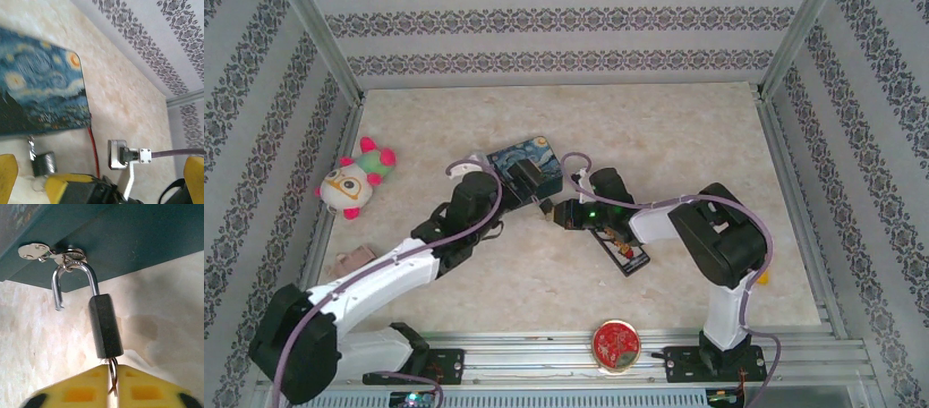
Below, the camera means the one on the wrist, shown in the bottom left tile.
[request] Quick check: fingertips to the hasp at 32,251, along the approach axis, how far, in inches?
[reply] 1.1 in
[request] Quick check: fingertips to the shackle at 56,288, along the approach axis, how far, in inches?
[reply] 1.2 in
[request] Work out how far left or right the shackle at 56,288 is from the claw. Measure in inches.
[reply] left by 1.3 in
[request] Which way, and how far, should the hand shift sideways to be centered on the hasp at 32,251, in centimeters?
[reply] left by 4.1 cm
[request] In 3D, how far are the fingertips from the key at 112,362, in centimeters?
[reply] 0.9 cm
